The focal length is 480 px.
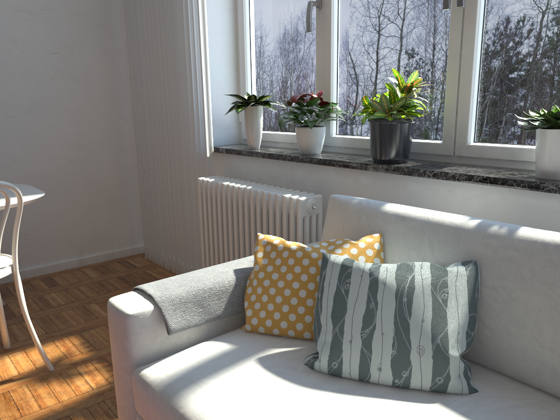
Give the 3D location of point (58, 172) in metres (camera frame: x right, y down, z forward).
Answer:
(-1.59, -0.33, 3.49)

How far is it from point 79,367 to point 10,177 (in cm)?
167

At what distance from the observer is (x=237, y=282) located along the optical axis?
65.1 inches

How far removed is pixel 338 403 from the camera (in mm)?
1194

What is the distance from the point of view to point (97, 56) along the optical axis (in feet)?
11.6

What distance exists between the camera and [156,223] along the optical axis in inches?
141

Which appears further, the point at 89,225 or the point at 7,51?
the point at 89,225

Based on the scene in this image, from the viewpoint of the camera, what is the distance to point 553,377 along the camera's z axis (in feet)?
3.97

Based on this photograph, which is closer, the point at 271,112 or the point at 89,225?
the point at 271,112

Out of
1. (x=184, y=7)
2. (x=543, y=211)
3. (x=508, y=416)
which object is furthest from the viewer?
(x=184, y=7)

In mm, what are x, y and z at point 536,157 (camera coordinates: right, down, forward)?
(847, -201, 1604)

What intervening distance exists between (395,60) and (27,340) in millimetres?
2303

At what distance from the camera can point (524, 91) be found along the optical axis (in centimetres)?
179

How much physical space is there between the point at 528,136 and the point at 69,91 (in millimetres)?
2977

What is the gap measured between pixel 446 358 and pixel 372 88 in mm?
1463

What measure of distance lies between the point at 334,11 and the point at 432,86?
67cm

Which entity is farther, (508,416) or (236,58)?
(236,58)

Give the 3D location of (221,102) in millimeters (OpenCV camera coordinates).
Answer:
(-360, -716, 2995)

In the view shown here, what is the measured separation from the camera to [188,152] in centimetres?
305

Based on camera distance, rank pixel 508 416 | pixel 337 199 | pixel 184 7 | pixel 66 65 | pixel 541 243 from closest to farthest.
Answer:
pixel 508 416 → pixel 541 243 → pixel 337 199 → pixel 184 7 → pixel 66 65

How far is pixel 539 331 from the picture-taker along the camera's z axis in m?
1.23

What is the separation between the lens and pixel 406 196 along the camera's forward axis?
6.42 ft

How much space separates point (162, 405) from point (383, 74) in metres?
1.71
